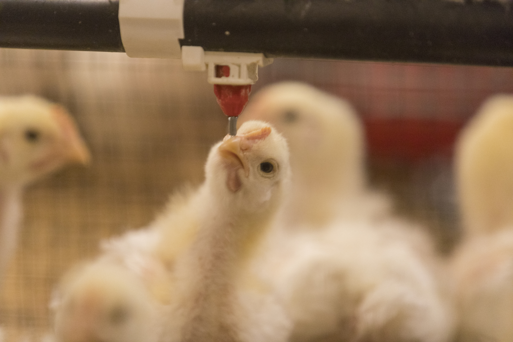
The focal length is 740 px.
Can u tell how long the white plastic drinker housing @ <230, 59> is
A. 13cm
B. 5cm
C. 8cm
B
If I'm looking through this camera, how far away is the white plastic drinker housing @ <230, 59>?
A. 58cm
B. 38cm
B
